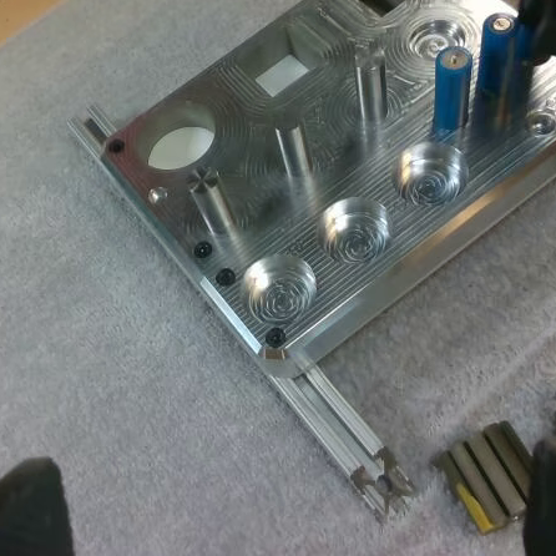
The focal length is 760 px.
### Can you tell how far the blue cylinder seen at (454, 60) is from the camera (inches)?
15.1 inches

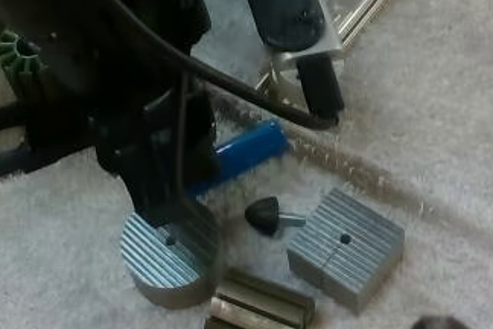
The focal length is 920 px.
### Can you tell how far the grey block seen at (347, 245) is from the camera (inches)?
17.1 inches

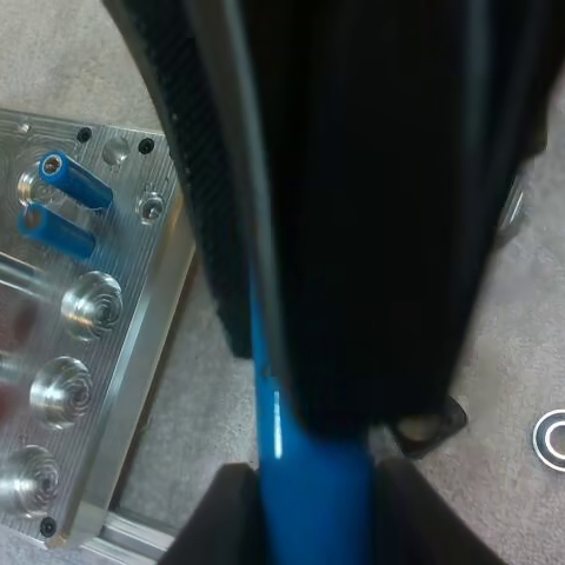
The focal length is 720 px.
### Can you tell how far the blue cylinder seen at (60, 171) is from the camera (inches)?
15.2 inches

